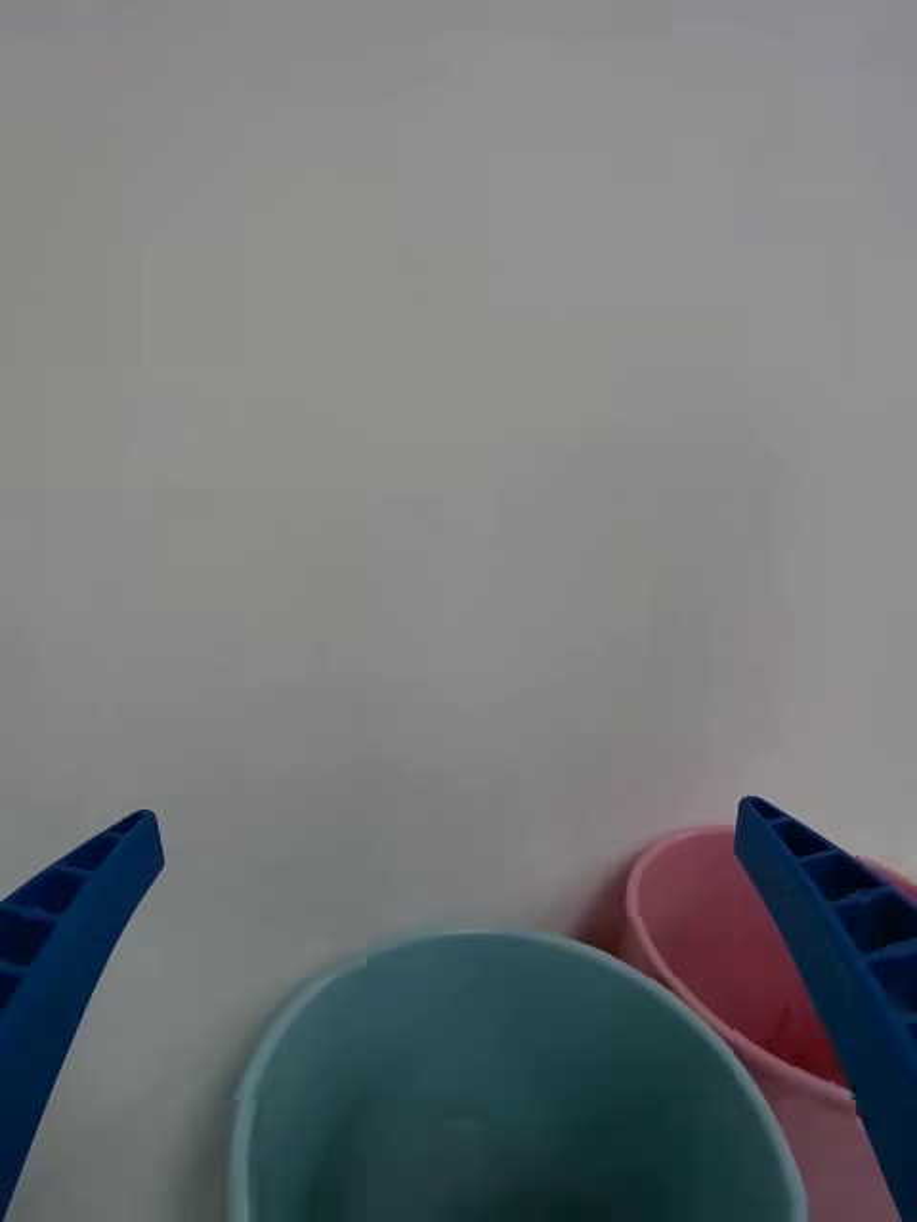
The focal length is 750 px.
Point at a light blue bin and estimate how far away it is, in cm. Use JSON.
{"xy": [447, 1075], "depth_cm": 29.8}
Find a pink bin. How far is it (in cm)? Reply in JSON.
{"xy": [688, 913], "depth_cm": 37.6}
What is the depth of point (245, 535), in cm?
20.8
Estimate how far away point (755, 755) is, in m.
0.393
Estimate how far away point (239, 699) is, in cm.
22.1
